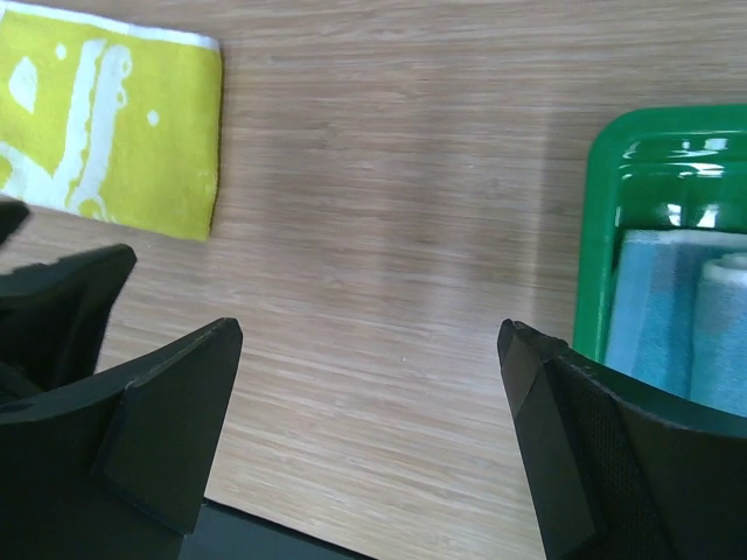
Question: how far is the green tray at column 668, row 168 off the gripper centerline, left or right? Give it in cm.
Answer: right: 14.2 centimetres

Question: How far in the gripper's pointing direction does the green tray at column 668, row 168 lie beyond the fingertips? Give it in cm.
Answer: about 9.8 centimetres

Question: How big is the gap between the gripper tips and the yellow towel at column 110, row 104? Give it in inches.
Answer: about 11.0 inches

